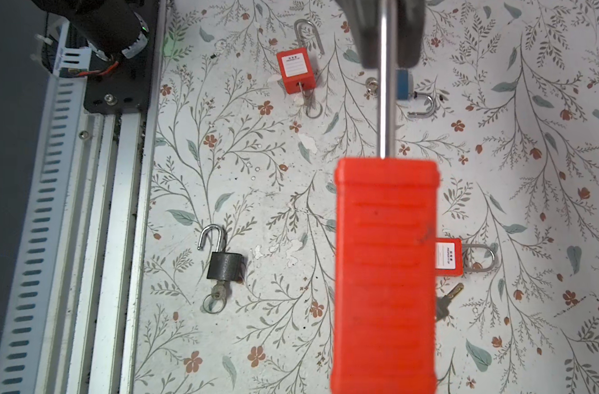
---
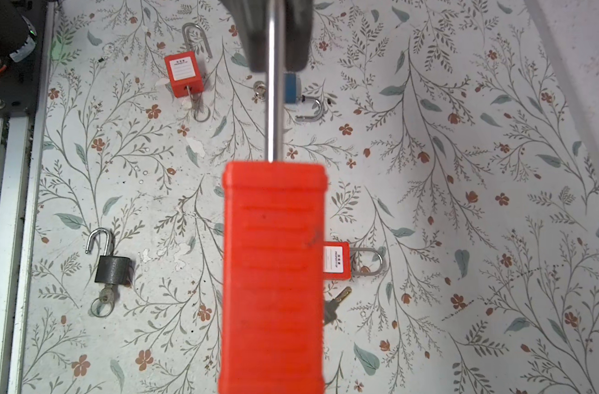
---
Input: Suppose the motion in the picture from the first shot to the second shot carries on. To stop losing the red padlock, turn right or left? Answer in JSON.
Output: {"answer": "left"}
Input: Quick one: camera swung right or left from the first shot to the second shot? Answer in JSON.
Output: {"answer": "right"}
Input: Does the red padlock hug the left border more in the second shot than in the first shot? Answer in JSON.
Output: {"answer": "yes"}
